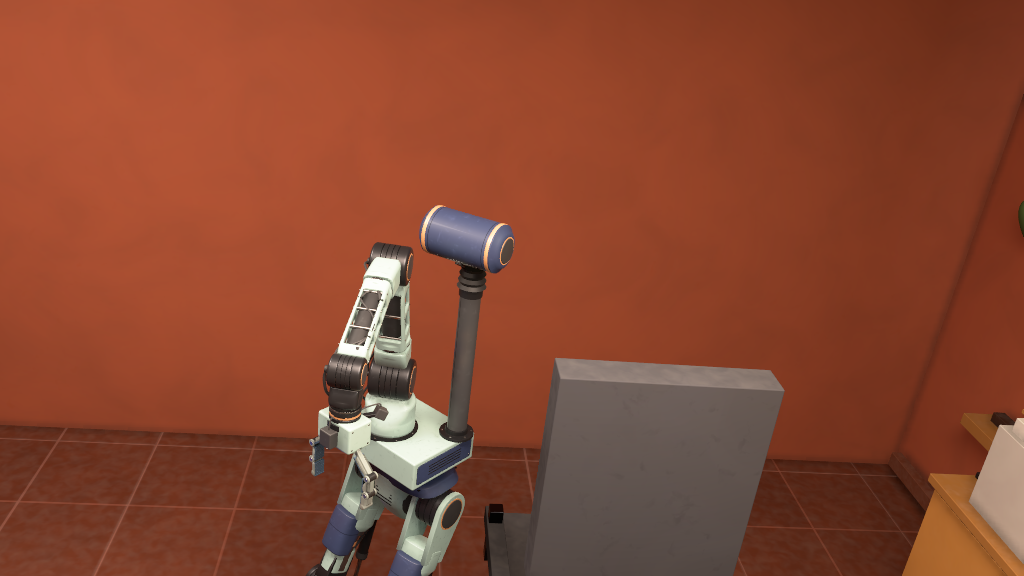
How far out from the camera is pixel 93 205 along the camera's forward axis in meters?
3.409

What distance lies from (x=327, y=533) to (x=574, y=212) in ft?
5.539

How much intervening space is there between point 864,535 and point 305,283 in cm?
259.0

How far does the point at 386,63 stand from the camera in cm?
328.1

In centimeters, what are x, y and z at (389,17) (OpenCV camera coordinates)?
(-44.7, -98.7, 321.3)

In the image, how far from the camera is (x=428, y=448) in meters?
2.203

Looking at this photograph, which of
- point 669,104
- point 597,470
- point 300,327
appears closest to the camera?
point 597,470

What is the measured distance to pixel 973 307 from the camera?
377.1 cm

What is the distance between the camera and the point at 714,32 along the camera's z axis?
3.339 m

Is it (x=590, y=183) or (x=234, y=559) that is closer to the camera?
(x=234, y=559)

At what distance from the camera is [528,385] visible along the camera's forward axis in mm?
3921

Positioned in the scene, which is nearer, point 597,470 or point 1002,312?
point 597,470

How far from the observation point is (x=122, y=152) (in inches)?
131.23

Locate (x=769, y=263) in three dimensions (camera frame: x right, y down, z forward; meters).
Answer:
(1.103, -0.105, 3.772)

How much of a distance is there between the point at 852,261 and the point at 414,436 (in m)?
2.372

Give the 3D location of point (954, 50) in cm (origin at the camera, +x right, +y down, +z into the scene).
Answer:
(173.4, -93.0, 345.1)

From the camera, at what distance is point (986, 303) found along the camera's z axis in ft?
12.105

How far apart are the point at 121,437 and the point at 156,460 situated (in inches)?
9.47

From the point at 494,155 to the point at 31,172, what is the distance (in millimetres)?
1757

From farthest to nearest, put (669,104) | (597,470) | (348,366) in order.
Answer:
(669,104) > (597,470) > (348,366)

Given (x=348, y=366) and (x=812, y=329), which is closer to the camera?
(x=348, y=366)

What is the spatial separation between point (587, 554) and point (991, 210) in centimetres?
263.3

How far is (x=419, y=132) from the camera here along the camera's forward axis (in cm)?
340.1
